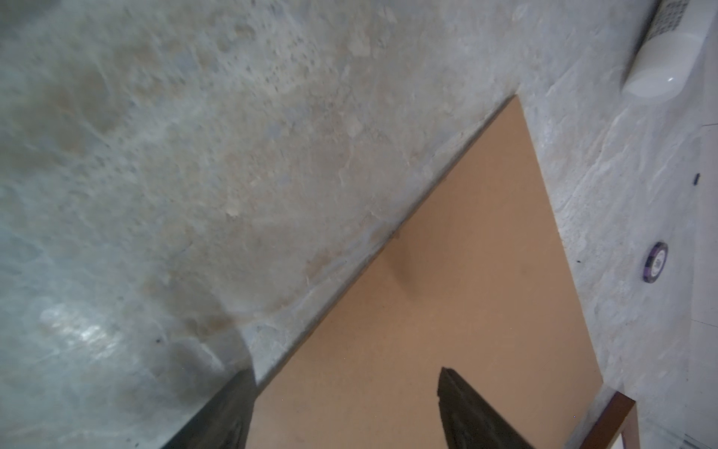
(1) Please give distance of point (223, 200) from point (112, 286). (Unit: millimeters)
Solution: about 37 millimeters
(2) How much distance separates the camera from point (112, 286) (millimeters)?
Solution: about 70 millimeters
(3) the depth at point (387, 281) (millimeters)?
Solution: about 112 millimeters
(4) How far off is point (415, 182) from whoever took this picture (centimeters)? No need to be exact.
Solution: about 11 centimeters
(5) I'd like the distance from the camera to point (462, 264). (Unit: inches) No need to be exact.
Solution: about 5 inches
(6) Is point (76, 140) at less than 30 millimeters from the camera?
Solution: no
